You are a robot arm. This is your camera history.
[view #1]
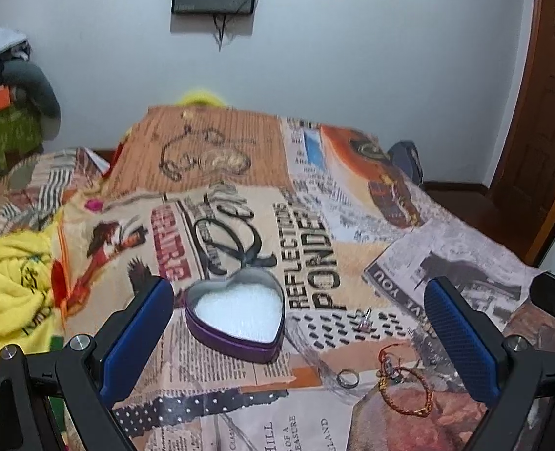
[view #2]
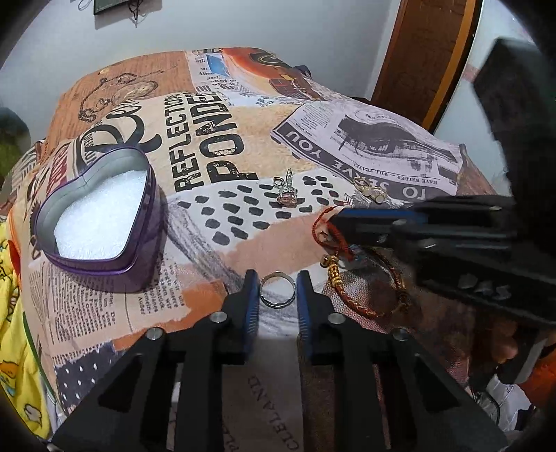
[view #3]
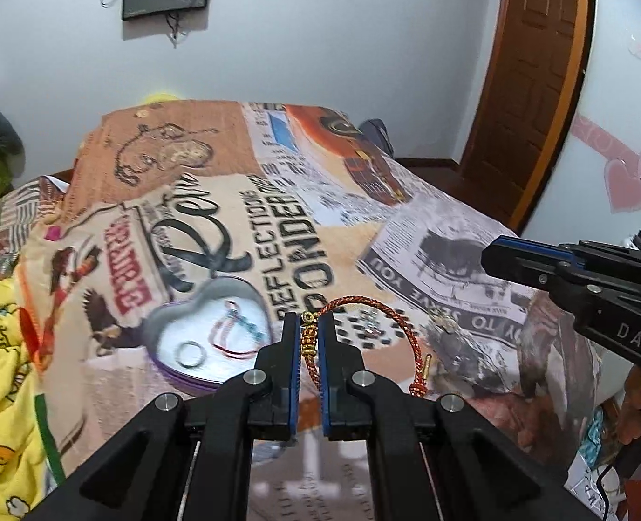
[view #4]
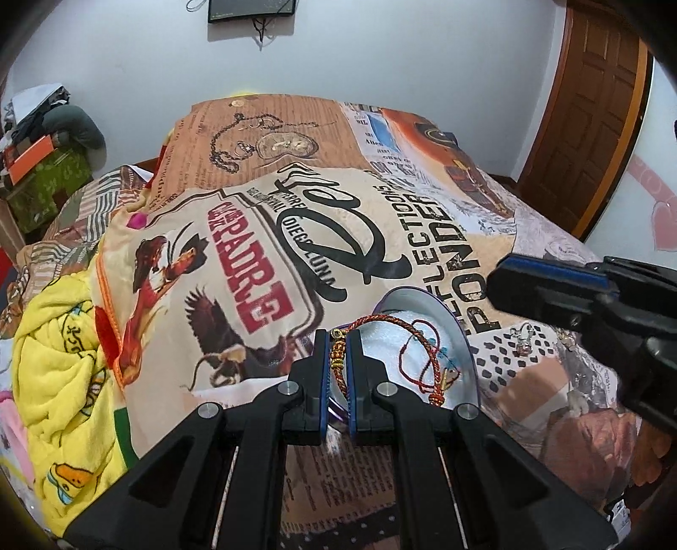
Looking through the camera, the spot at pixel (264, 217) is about 23.4 cm away.
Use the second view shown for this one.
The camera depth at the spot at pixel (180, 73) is 42.4 cm.
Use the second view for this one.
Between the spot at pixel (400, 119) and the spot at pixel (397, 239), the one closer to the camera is the spot at pixel (397, 239).
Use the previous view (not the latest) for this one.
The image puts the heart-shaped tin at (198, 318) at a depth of 20.7 cm.
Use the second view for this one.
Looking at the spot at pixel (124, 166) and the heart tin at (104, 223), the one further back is the spot at pixel (124, 166).
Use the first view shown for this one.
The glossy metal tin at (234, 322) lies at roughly 27.4 cm from the camera.
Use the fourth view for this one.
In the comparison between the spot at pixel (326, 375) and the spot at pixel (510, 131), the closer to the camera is the spot at pixel (326, 375).
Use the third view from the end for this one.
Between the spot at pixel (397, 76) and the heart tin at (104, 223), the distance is 219.3 cm.
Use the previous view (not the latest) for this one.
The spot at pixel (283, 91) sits 130.4 cm from the camera.
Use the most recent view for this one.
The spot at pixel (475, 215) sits 30.0 cm from the camera.
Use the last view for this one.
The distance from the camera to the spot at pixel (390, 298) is 16.7 cm.
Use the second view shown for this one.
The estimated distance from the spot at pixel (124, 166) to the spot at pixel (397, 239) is 17.8 cm.
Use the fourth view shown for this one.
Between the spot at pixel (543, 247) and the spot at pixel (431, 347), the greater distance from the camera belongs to the spot at pixel (543, 247).
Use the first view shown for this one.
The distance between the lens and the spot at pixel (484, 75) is 147.6 cm.
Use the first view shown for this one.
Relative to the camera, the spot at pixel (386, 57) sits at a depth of 138.1 cm.
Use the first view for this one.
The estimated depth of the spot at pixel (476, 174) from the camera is 194.4 cm.
